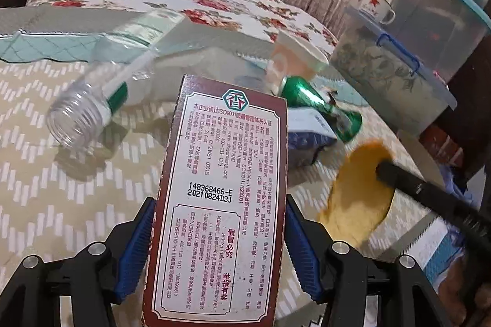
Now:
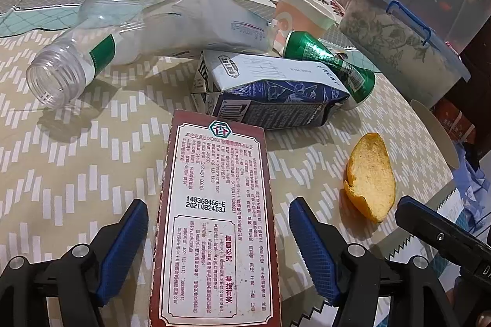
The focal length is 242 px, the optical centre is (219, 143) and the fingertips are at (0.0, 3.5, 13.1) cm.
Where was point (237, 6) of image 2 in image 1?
[240, 59]
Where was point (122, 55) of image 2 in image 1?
[133, 99]
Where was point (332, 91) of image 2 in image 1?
[321, 138]
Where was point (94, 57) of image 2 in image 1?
[109, 102]
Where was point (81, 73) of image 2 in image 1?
[99, 117]
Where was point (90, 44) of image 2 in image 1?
[105, 89]
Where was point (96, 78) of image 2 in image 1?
[111, 121]
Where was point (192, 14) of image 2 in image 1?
[199, 68]
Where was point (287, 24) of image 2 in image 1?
[282, 65]
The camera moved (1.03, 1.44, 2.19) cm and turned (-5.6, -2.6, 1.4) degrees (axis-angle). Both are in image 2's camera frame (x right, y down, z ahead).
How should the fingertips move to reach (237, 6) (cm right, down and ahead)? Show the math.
Same point in image 1: (240, 59)
Lens distortion: too large to triangulate
Estimated depth ≈ 15.0 cm
Right of the camera ≈ 1.3 cm
Down from the camera ≈ -9.7 cm
From the fingertips = (right, down, depth) − fingertips = (1.3, -9.7, 15.0) − (0.0, 3.5, 13.1) = (1.3, -13.2, 1.9) cm
Is that point where the fingertips would close? no
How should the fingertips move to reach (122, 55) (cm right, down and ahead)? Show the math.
Same point in image 1: (133, 99)
Lens distortion: too large to triangulate
Estimated depth ≈ 16.3 cm
Right of the camera ≈ -7.3 cm
Down from the camera ≈ -6.7 cm
From the fingertips = (right, down, depth) − fingertips = (-7.3, -6.7, 16.3) − (0.0, 3.5, 13.1) = (-7.3, -10.2, 3.2) cm
Is that point where the fingertips would close? no
